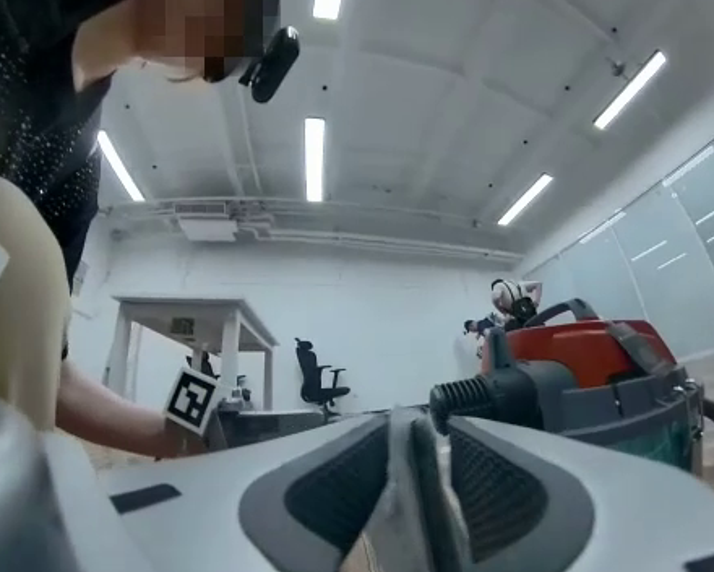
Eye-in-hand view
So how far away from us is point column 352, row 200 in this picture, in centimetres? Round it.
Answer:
Its depth is about 483cm.
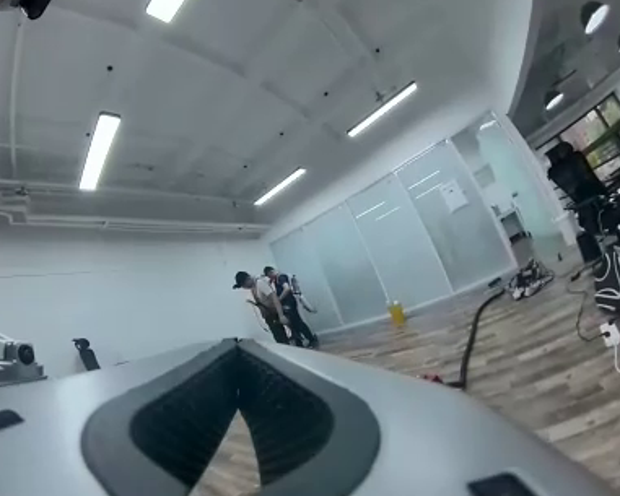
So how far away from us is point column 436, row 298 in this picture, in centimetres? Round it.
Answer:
Its depth is about 444cm.
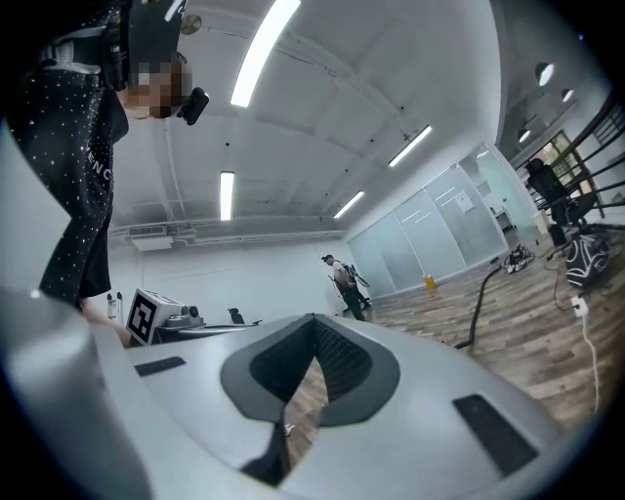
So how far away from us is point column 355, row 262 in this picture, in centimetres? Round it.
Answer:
Its depth is about 572cm.
